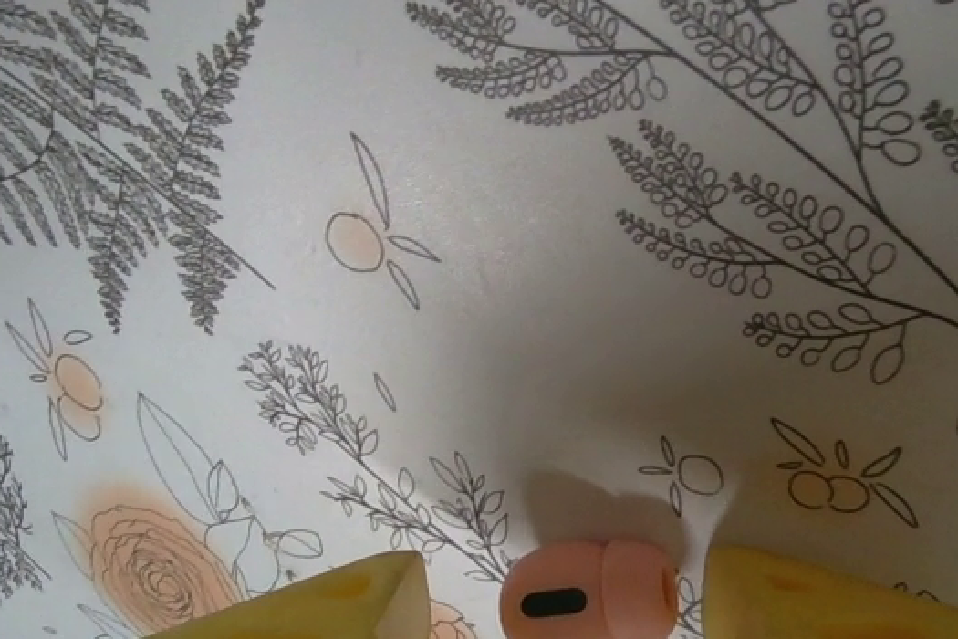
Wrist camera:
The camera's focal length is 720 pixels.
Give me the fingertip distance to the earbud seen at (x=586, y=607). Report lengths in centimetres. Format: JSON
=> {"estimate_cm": 0.5}
